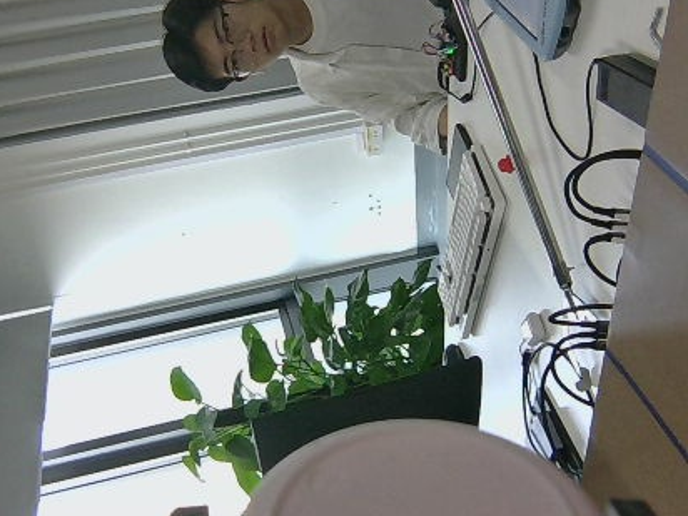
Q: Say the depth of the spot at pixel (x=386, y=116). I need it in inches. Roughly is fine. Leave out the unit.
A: 69
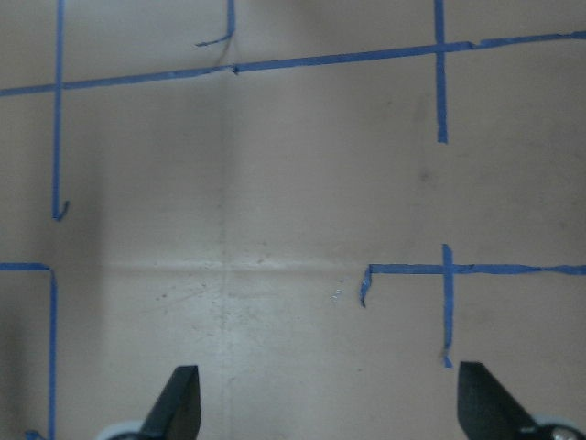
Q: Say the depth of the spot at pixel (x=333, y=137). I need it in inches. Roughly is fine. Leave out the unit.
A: 19
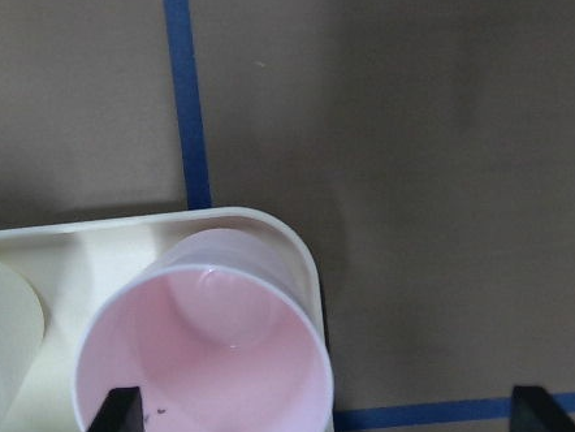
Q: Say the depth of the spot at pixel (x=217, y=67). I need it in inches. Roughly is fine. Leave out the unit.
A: 9
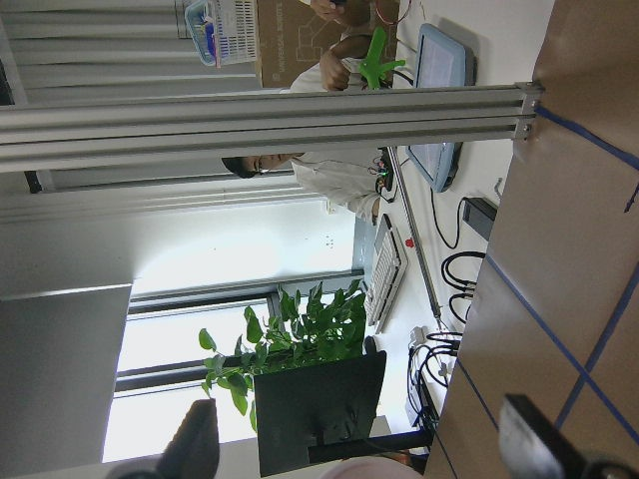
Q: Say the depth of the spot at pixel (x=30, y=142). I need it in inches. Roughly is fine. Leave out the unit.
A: 18
